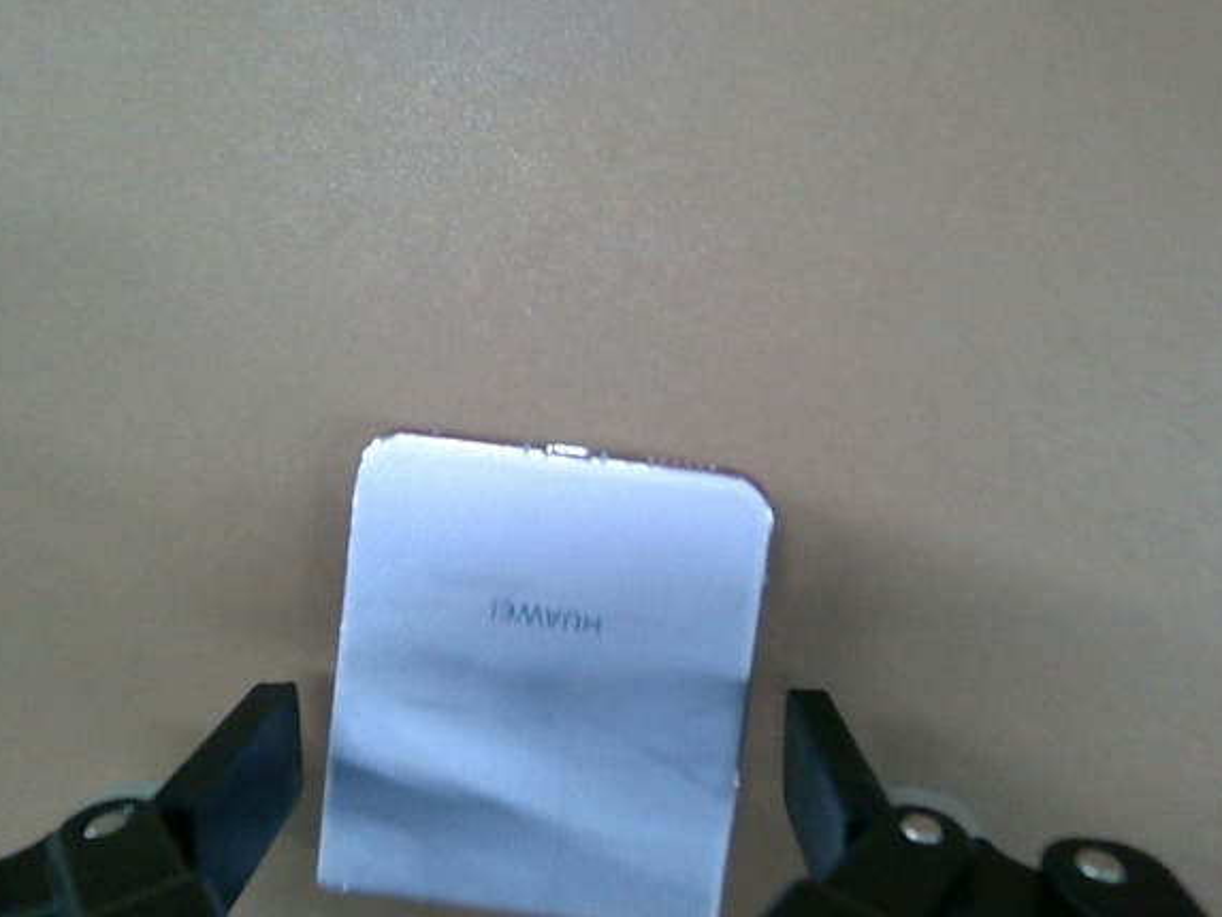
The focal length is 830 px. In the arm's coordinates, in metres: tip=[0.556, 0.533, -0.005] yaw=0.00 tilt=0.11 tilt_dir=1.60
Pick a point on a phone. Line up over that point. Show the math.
Phone: pixel (547, 662)
Going straight down, the gripper lands at: (550, 708)
Offset right in the picture: about 0.000 m
Offset up in the picture: about 0.016 m
Picture right, in the arm's axes = (cos(yaw), sin(yaw)) = (cos(0.00), sin(0.00)) = (1.000, 0.000)
Picture up, in the arm's axes = (-sin(yaw), cos(yaw)) = (0.000, 1.000)
Move = offset right * picture right + offset up * picture up = 0.000 * (1.000, 0.000) + 0.016 * (0.000, 1.000) = (0.000, 0.016) m
Goal = tip + move = (0.556, 0.533) + (0.000, 0.016) = (0.556, 0.549) m
Distance to move = sqrt(0.000^2 + 0.016^2) = 0.016 m
Lined up to begin with (within 0.02 m)? 0.016 < 0.02, so yes
